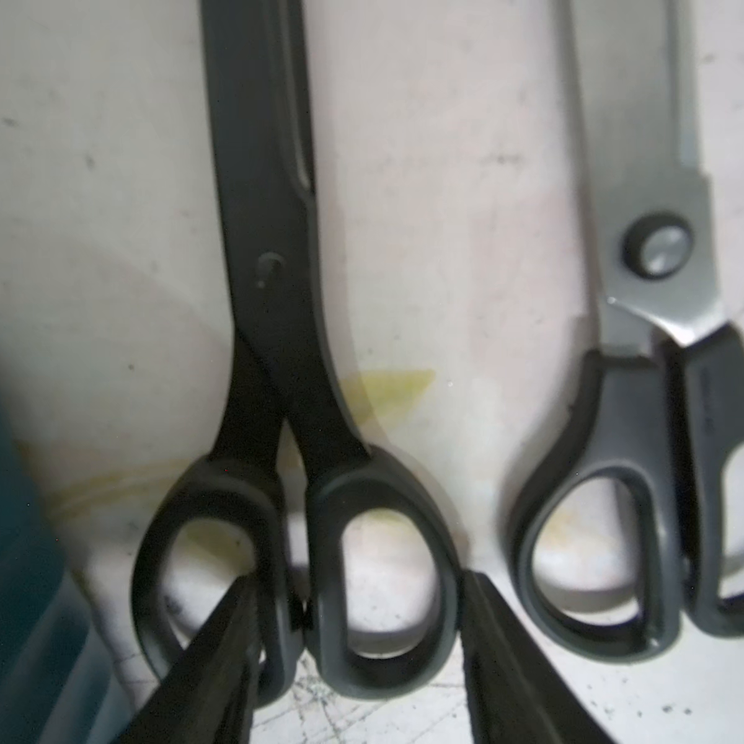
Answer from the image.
Tell me how to nudge the arm so it's aiming right at the slim black scissors @ [253, 44]. Roughly 1.5cm to the left and 9.9cm up.
What's the distance to the slim black scissors @ [253, 44] from the camera position? Around 5.6cm.
